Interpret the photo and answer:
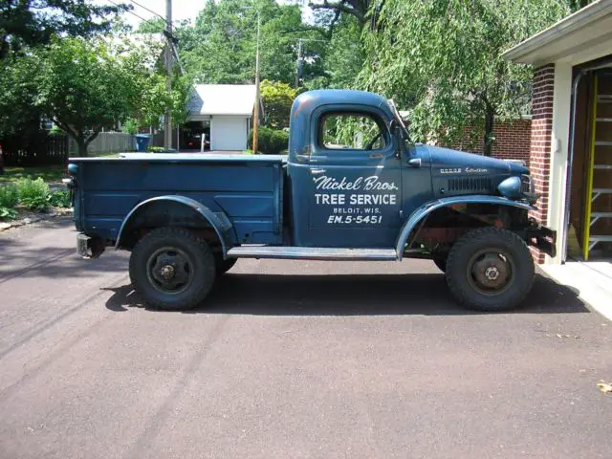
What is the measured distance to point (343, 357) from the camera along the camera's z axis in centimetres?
562

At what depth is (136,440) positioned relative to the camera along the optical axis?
411cm

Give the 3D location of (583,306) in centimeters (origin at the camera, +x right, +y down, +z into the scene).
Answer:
(302, 84, 723)

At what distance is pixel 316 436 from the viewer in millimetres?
4152

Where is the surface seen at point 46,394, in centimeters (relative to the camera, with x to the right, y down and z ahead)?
(-188, 119, 480)

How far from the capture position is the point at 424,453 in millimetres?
3939

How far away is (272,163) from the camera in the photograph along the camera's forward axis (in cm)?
693

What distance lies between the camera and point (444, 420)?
4379mm

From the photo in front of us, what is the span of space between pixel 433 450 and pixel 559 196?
5.82 meters

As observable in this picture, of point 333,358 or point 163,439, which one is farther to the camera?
point 333,358

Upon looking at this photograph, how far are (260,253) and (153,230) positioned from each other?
1.20 meters

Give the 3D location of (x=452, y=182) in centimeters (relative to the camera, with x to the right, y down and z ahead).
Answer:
(158, -51, 715)

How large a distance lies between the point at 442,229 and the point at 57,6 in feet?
83.4

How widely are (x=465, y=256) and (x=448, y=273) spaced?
239 mm

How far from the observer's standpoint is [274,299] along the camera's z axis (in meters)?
7.61

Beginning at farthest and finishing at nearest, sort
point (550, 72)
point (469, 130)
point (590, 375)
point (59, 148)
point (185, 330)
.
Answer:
point (59, 148) > point (469, 130) > point (550, 72) > point (185, 330) > point (590, 375)

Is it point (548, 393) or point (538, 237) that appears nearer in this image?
point (548, 393)

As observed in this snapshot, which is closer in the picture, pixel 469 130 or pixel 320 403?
pixel 320 403

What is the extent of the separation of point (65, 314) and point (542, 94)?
6.85 metres

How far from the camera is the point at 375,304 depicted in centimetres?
735

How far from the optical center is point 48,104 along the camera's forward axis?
20484 millimetres

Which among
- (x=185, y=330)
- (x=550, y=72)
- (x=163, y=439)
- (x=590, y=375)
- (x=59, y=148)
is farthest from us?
(x=59, y=148)

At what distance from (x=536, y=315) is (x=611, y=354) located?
4.02ft
